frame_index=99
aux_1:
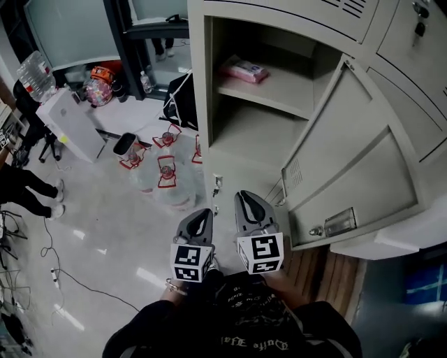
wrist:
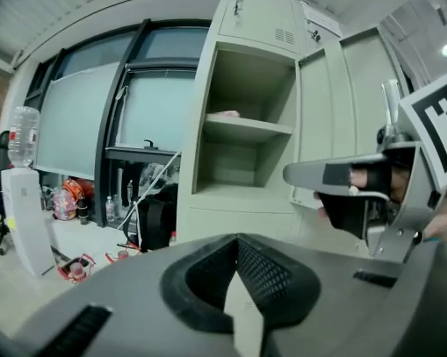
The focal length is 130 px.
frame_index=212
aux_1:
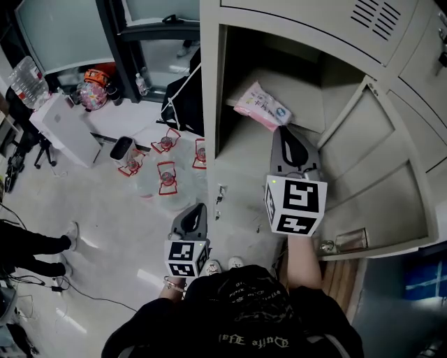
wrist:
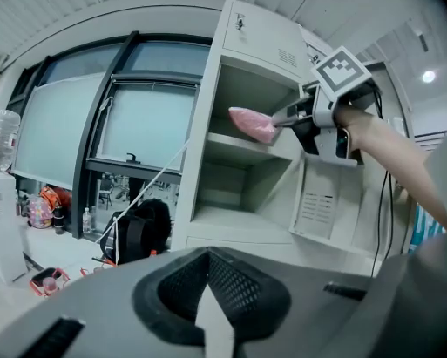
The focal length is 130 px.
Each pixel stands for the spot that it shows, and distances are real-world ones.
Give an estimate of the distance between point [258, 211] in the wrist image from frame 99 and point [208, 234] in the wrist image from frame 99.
around 12.9 centimeters
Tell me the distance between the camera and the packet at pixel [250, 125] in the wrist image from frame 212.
around 27.9 centimeters
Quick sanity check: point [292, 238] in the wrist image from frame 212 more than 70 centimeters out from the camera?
nope
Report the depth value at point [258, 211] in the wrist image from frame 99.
around 30.6 centimeters
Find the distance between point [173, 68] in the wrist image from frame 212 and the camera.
around 99.5 centimeters
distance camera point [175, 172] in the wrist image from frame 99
around 111.1 centimeters
